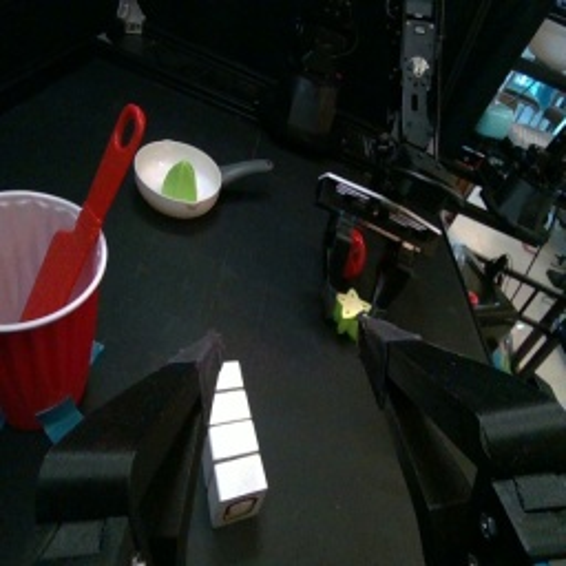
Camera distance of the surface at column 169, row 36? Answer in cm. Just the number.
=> 83.0
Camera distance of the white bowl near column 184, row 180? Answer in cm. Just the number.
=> 46.6
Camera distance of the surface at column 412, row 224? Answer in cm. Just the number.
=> 36.8
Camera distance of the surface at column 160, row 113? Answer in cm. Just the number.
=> 61.6
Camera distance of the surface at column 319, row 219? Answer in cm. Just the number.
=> 56.5
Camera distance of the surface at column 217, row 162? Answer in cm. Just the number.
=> 58.3
